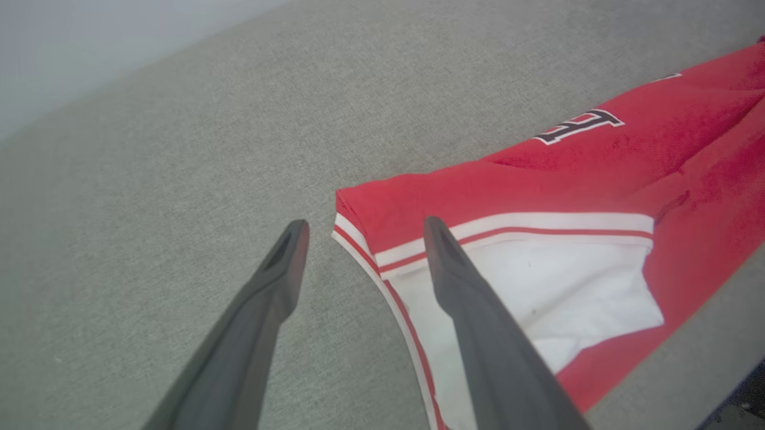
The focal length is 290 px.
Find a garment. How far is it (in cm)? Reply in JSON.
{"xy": [538, 179], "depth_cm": 20.2}
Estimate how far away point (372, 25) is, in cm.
28.4
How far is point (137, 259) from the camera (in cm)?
19.9
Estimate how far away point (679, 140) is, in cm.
21.0
